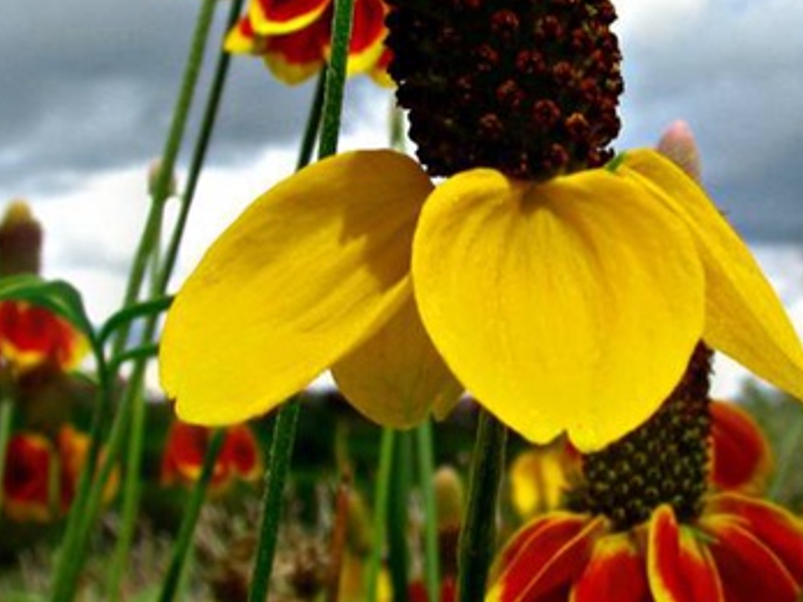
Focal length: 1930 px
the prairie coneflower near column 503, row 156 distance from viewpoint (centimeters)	13.0
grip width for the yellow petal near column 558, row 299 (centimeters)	1.9
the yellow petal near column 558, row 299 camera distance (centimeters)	12.1
